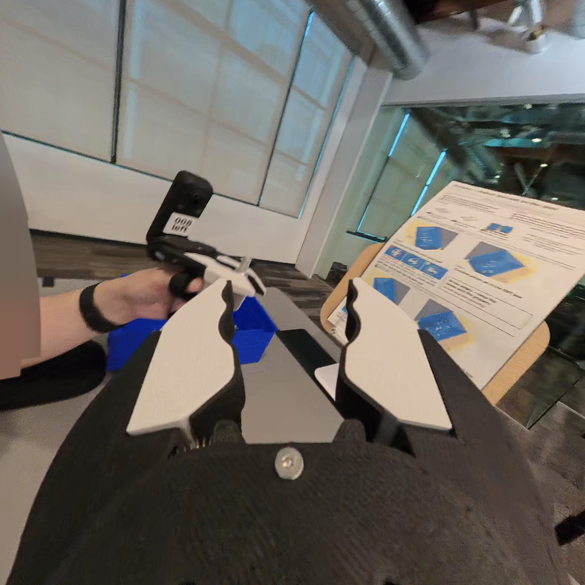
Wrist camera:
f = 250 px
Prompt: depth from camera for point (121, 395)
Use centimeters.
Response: 6.8 cm

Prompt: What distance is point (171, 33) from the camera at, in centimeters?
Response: 207.9 cm

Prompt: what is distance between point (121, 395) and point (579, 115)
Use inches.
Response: 163.4 in

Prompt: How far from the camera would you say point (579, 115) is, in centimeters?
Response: 244.1 cm

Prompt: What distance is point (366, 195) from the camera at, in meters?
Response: 4.287 m

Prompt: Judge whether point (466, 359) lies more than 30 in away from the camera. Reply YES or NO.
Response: NO

